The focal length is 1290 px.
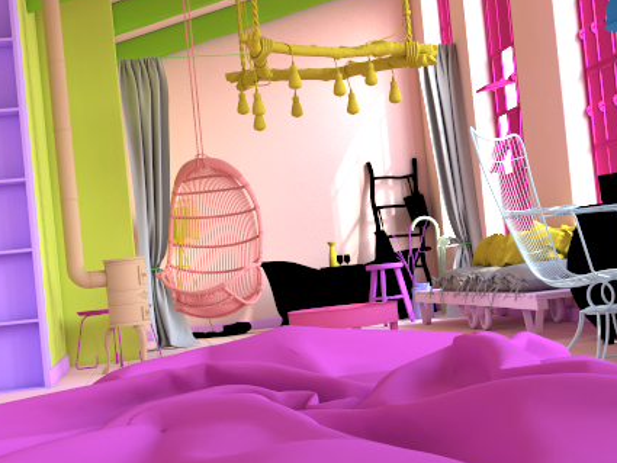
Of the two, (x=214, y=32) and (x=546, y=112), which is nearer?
(x=546, y=112)

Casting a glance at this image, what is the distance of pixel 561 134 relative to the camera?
9942 mm

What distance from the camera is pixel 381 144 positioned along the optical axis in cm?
1458

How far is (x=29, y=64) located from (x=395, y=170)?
227 inches

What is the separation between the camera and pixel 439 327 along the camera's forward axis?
11.1 m

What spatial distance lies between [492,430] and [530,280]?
23.5ft

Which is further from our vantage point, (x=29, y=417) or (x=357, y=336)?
(x=357, y=336)

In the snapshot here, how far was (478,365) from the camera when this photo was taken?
1.98 meters

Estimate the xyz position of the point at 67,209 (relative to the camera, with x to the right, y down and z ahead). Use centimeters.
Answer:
(-174, -16, 948)

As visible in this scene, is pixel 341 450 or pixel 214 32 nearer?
pixel 341 450

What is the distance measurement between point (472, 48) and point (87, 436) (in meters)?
11.0

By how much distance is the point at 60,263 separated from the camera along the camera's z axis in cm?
1088

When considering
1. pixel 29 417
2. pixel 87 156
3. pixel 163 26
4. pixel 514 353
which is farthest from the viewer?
pixel 163 26

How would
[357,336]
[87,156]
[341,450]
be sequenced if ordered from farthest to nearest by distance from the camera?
1. [87,156]
2. [357,336]
3. [341,450]

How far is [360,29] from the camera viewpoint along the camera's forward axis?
14.6 meters

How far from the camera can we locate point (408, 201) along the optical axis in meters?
14.4

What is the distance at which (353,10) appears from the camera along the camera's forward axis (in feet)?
47.9

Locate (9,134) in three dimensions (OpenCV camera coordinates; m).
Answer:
(-2.03, -0.66, 8.94)

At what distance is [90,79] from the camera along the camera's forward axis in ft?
36.0

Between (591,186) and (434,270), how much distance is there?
4880 mm

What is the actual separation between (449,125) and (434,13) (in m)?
2.07

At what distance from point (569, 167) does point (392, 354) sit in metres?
7.32

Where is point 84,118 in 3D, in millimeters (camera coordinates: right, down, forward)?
(-1864, -950, 10958)
